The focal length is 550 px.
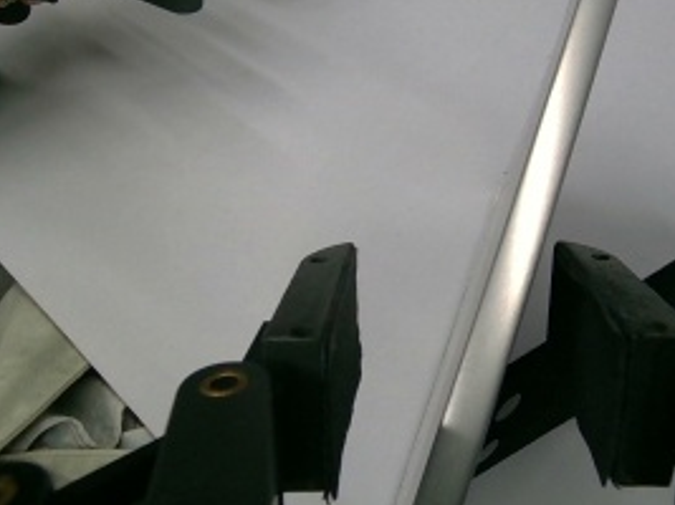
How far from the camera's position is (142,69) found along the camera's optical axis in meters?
0.344

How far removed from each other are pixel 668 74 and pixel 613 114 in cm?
3.2

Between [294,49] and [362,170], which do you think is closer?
[362,170]

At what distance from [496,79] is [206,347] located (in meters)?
0.191

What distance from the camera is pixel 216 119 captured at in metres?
0.313

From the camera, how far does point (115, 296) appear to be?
0.298 metres

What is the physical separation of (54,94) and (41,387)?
17.6cm

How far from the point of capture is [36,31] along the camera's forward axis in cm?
38.7

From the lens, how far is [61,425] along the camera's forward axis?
12.22 inches

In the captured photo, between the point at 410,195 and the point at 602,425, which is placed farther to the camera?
the point at 410,195

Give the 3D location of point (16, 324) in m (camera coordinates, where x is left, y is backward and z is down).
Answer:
(0.196, -0.366, 0.044)

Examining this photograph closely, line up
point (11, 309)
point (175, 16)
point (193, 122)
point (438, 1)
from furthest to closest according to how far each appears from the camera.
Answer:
point (11, 309)
point (175, 16)
point (193, 122)
point (438, 1)

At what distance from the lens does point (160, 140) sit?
1.054ft

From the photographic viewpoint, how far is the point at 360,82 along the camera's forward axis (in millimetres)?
288

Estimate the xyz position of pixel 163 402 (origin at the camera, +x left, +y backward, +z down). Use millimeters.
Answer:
(80, -269, 70)

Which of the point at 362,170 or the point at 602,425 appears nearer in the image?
the point at 602,425

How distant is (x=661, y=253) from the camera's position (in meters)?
0.210

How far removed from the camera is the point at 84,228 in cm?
31.9

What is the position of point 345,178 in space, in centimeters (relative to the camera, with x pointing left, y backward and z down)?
(-0.5, -27.3, -3.7)

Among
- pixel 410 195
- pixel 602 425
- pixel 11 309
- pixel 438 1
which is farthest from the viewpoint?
pixel 11 309

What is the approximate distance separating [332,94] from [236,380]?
0.243m

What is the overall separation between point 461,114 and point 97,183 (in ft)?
0.676

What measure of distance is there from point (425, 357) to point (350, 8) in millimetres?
199
